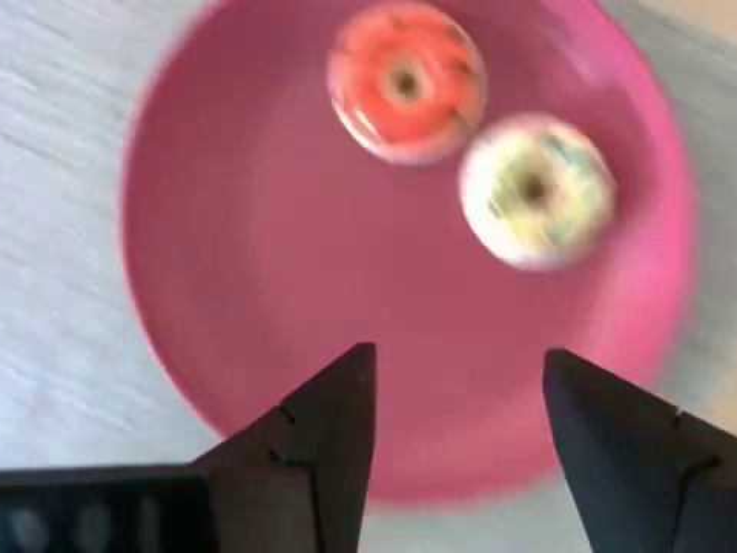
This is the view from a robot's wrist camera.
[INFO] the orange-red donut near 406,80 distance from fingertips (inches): 4.0
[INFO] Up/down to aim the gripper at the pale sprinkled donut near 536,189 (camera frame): up
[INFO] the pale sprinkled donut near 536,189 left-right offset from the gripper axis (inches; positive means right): 1.1
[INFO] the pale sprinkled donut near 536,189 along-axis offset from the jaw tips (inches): 2.9
